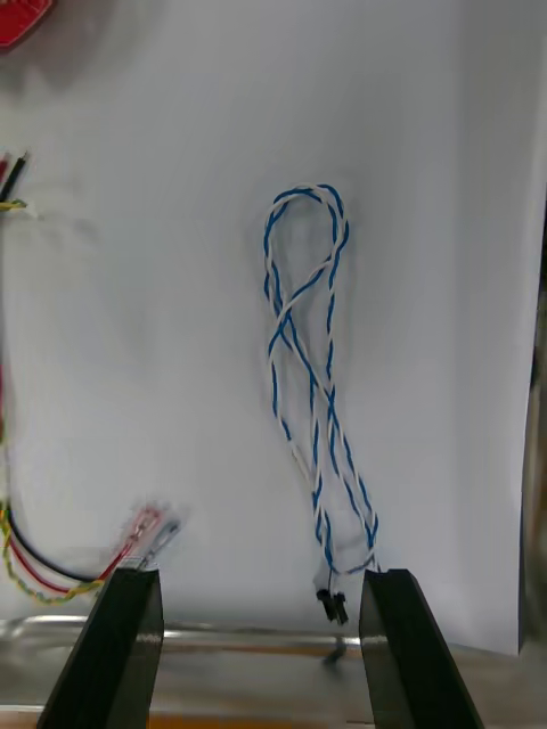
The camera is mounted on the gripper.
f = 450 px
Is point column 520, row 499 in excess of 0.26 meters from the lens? Nope
